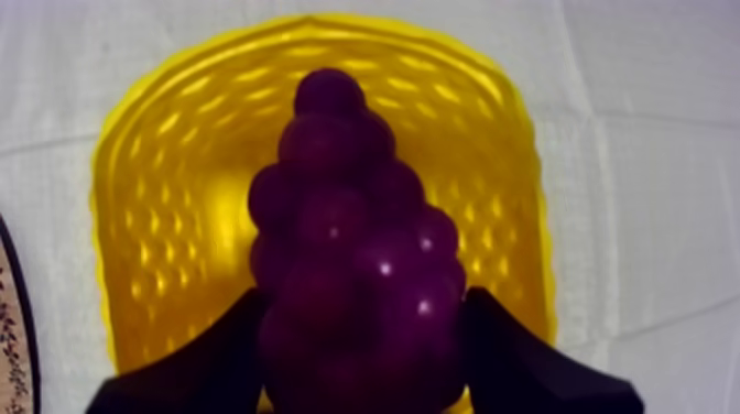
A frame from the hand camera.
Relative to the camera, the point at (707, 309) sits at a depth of 272 millimeters.
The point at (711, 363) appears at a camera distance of 269 millimeters.
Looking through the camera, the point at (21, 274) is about 221 millimeters away.
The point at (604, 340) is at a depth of 261 millimeters.
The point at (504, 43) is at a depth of 276 millimeters.
